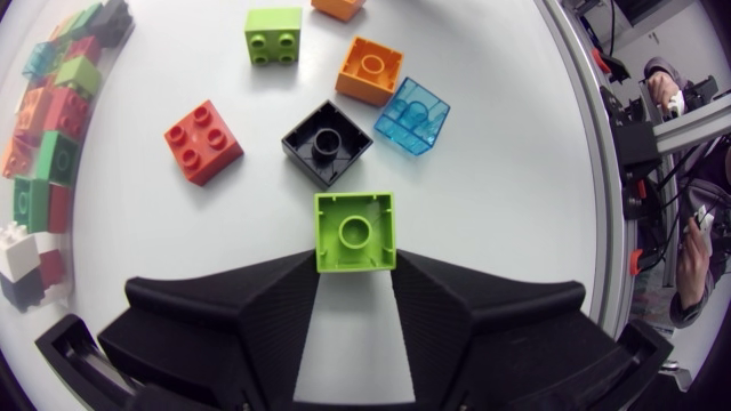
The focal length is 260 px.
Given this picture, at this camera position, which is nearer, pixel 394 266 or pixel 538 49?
pixel 394 266

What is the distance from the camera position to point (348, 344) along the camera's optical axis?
0.412 ft

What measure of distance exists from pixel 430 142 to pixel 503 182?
7.8cm

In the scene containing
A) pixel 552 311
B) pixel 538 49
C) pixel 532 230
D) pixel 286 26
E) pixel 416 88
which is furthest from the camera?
pixel 538 49

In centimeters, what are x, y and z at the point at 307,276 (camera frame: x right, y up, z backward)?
(-1.7, -3.2, -8.7)

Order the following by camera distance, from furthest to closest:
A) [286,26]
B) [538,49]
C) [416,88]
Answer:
1. [538,49]
2. [416,88]
3. [286,26]

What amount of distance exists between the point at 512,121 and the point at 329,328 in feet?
0.66

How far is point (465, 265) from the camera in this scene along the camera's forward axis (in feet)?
0.49

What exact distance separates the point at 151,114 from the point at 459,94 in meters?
0.21

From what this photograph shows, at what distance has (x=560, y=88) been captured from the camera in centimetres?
21.4

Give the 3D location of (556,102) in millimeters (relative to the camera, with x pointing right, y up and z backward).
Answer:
(218, 91, -206)

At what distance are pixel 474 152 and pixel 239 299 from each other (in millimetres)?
167

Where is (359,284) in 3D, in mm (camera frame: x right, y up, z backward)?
(2, -53, -133)

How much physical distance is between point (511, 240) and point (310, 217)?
5.54 inches

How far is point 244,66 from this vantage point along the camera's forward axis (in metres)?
0.14

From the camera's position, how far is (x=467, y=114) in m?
0.17

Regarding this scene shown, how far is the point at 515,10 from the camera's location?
226 mm

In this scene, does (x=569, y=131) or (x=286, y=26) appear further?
(x=569, y=131)

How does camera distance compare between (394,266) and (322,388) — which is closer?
(394,266)

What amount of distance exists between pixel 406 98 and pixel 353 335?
0.14m

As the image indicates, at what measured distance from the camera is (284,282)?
0.06 metres

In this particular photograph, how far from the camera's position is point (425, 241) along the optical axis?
0.14m

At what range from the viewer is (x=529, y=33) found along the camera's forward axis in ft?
0.73
